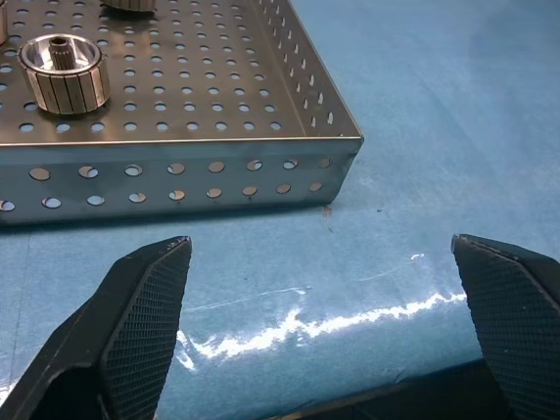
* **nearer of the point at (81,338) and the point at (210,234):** point at (81,338)
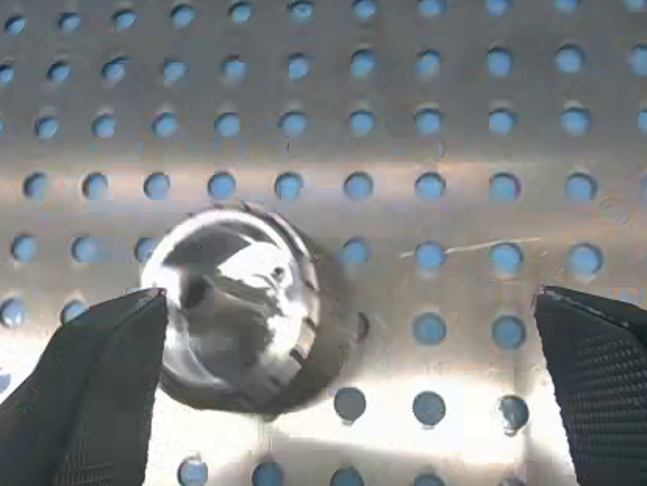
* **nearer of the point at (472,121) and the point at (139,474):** point at (139,474)
